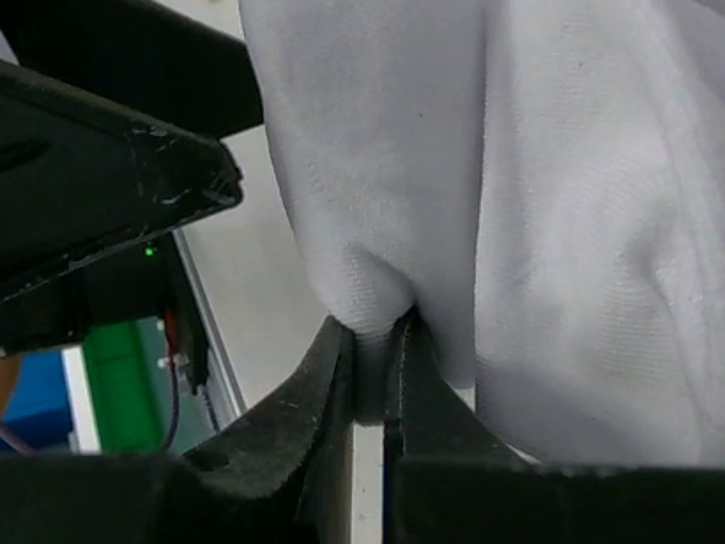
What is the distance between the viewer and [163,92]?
0.20m

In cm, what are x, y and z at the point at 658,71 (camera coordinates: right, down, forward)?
(3.4, -2.3, 7.7)

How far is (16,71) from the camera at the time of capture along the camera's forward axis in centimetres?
12.8

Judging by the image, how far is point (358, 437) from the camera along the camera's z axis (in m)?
0.10

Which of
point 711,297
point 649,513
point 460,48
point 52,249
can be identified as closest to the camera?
point 649,513

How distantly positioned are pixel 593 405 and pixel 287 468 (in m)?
0.05

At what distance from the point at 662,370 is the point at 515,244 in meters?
0.03

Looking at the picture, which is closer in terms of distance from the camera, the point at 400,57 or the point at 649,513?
the point at 649,513

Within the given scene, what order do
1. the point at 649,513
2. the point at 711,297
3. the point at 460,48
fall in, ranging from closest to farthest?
the point at 649,513 < the point at 711,297 < the point at 460,48

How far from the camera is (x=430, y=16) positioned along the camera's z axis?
112 mm

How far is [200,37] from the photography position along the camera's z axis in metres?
0.19

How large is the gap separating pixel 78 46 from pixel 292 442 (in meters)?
0.16

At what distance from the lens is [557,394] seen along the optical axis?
0.11 metres

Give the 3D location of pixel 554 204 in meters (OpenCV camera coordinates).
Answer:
(0.029, -0.010, 0.104)

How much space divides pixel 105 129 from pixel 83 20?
8.3 centimetres

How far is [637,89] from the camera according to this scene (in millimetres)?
82

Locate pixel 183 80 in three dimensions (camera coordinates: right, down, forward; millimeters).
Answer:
(-51, -54, 197)

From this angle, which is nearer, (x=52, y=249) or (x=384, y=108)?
(x=384, y=108)

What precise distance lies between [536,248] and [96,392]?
89.2 cm

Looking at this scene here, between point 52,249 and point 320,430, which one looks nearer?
point 320,430

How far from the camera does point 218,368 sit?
46.4 cm

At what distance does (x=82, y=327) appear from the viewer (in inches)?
20.19
